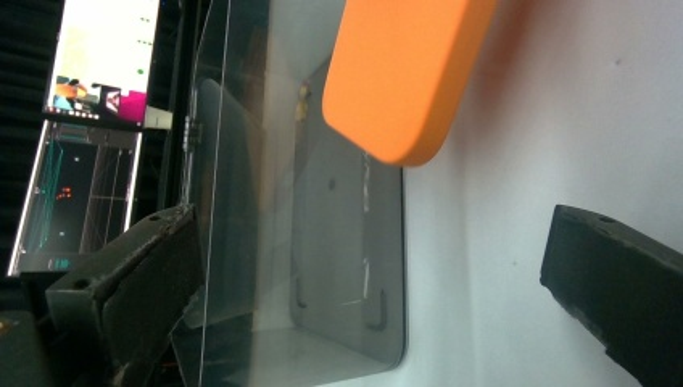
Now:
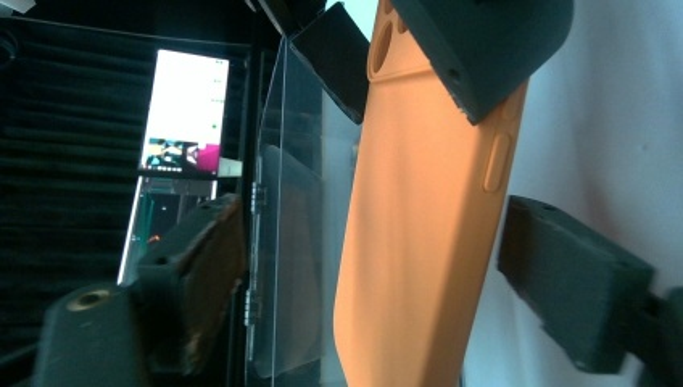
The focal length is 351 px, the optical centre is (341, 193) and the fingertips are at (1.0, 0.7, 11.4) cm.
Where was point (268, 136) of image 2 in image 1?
[205, 70]
